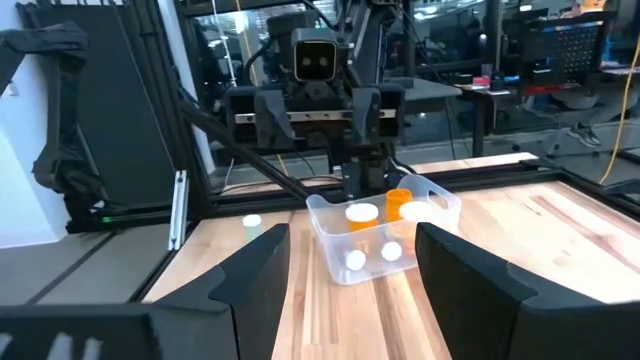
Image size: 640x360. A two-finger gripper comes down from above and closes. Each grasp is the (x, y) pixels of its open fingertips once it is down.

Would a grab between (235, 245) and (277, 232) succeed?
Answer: Yes

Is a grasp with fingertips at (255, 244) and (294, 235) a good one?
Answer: No

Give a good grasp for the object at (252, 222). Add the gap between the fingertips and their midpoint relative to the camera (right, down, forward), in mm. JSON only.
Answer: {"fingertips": [[240, 240], [270, 232]], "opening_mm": 47, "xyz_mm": [-112, 88, 509]}

